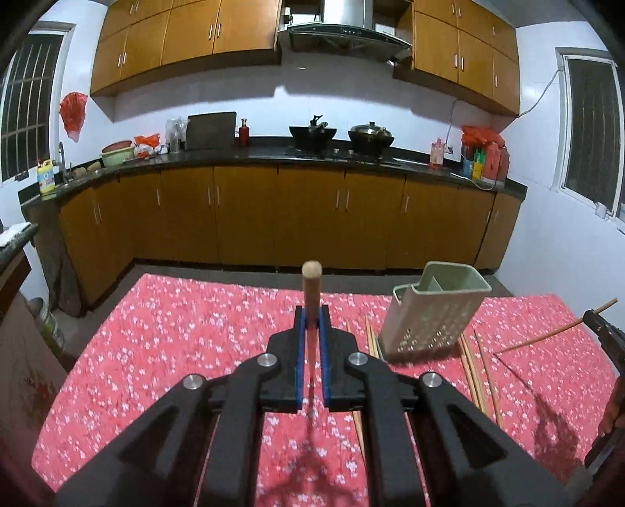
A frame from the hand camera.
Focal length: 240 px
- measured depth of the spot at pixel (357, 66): 1.45 m.
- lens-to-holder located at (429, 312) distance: 0.27 m.
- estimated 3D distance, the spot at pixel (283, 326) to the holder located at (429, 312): 0.23 m.
